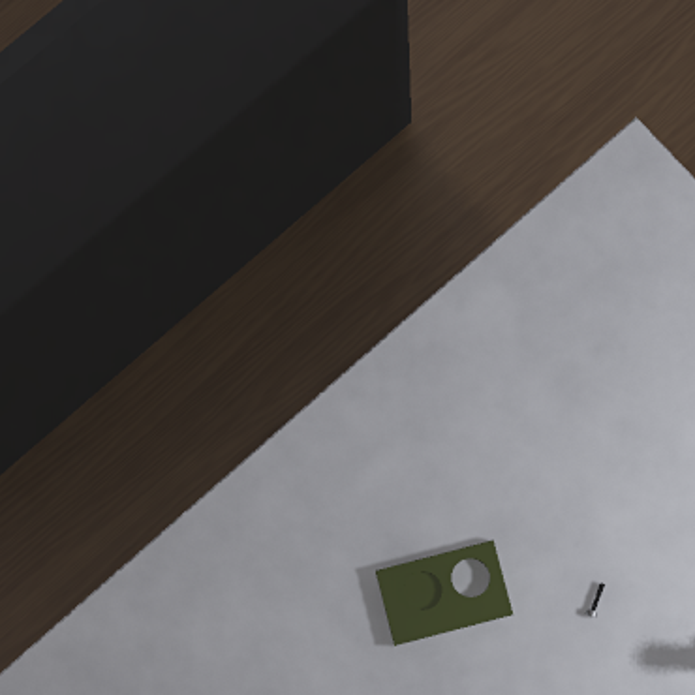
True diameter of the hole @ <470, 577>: 32 mm
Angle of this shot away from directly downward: 12 degrees
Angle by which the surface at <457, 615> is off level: 0 degrees
